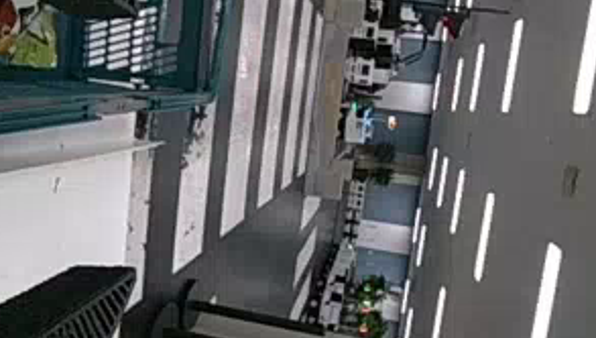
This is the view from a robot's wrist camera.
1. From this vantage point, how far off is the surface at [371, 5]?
Approximately 8.670 m.
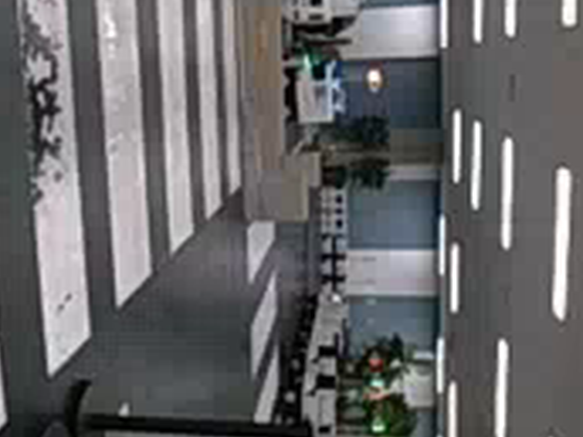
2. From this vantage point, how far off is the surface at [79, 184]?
Approximately 2.760 m.
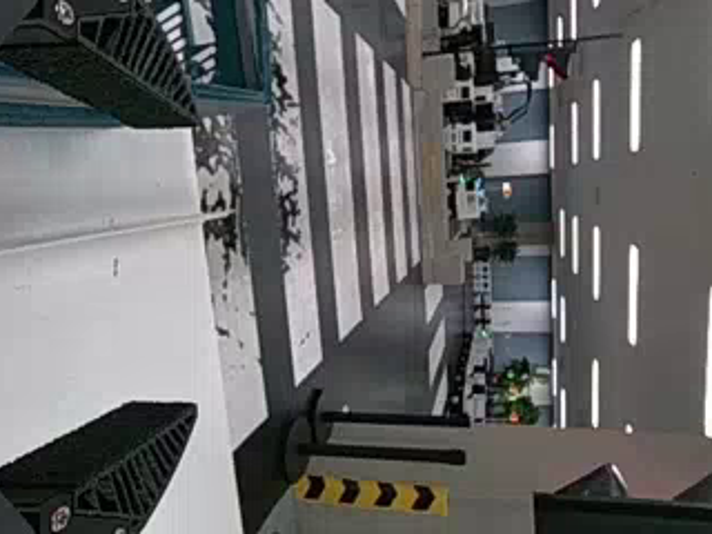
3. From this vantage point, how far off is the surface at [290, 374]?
Approximately 2.547 m.
